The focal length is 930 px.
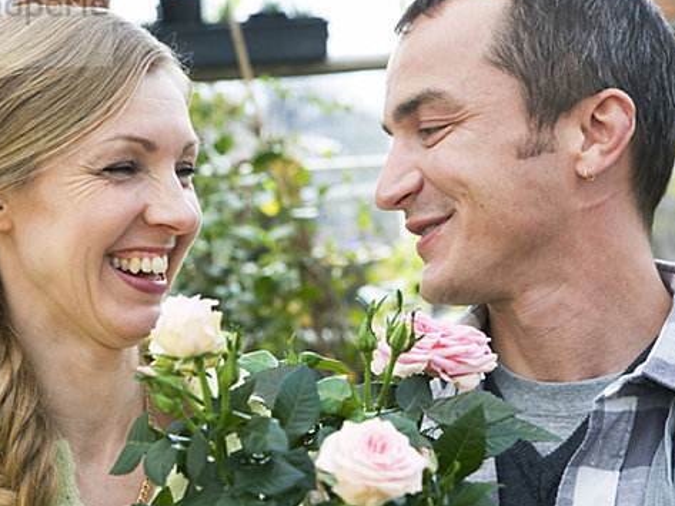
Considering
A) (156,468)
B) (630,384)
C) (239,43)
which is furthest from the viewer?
(239,43)

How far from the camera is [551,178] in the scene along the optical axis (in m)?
1.43

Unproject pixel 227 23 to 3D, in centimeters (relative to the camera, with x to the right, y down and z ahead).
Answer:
(-37, -77, 312)

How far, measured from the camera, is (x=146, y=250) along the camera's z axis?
4.50 feet

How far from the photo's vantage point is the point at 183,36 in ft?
10.1

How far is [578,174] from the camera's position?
1452 mm

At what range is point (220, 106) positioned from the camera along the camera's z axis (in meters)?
3.12

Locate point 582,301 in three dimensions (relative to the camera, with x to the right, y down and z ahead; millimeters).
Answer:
(382, 76, 1455)

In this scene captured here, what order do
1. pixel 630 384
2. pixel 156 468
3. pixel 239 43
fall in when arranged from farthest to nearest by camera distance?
pixel 239 43 > pixel 630 384 > pixel 156 468

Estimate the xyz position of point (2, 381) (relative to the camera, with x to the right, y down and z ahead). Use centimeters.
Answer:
(-49, 19, 134)

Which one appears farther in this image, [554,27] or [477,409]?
[554,27]

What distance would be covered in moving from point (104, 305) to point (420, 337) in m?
0.50

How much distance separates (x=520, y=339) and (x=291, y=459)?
670mm

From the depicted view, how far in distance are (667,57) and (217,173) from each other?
5.50 feet

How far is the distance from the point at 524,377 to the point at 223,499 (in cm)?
73

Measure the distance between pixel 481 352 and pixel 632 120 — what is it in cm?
57

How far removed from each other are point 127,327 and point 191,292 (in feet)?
4.57

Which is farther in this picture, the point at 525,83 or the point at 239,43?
the point at 239,43

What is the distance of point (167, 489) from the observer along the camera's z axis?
0.98m

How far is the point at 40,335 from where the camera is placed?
143 cm

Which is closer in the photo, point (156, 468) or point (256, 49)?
point (156, 468)

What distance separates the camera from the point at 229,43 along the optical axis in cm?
308

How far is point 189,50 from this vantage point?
3036 millimetres
